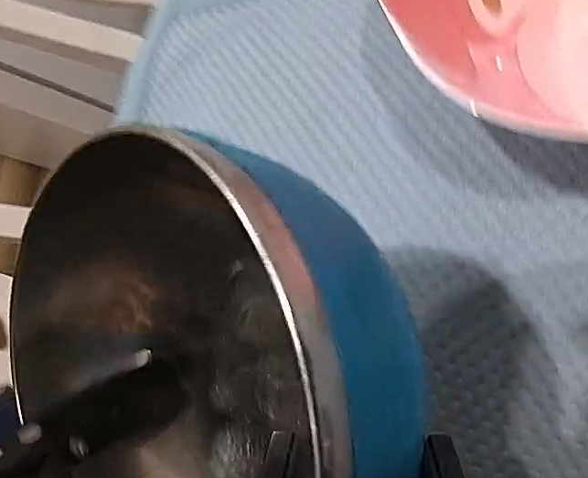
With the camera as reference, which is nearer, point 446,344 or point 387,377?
point 387,377

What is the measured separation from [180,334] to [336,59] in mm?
154

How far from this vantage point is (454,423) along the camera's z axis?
18.9cm

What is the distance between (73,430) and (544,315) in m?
0.154

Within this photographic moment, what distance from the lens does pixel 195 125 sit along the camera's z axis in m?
0.299

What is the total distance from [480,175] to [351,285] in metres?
0.118

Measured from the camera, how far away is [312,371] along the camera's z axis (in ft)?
0.299

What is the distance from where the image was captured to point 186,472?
0.515ft

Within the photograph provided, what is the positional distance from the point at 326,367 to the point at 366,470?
0.021m

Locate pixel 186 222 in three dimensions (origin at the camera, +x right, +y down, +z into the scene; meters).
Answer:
(-0.029, -0.005, 0.148)

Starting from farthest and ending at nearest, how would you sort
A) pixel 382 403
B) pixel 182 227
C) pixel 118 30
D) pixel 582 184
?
pixel 118 30 > pixel 582 184 > pixel 182 227 > pixel 382 403

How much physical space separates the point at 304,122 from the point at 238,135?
1.57 inches

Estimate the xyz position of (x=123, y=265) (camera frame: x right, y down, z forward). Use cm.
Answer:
(-4.8, 0.7, 15.3)

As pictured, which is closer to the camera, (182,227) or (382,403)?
(382,403)

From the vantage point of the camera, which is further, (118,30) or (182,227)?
(118,30)

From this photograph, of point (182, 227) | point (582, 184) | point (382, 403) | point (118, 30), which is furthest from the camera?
point (118, 30)

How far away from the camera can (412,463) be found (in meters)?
0.106

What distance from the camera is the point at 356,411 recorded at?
0.094 m

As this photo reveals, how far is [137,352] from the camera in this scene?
158 millimetres

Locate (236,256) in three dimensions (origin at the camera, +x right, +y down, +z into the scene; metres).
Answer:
(-0.016, 0.005, 0.155)

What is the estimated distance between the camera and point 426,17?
0.174 metres

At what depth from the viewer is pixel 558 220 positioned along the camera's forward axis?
0.182 meters

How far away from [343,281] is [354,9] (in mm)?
188
